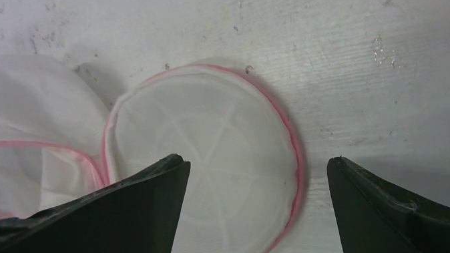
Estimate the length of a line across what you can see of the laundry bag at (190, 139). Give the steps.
True size ≈ 16.1 cm
Edge pixels: (147, 80), (270, 249)
Size in the image = sqrt((270 - 147)^2 + (249 - 80)^2) = 209 px
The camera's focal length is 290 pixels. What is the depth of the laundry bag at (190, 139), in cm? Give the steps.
Distance from the camera = focal length * true size / size in the image = 290 * 16.1 / 209 = 22.3 cm
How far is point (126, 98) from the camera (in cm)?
24.0
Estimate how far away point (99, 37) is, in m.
0.276
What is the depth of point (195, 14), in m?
0.223
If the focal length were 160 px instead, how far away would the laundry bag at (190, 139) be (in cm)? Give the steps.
Distance from the camera = focal length * true size / size in the image = 160 * 16.1 / 209 = 12.3 cm
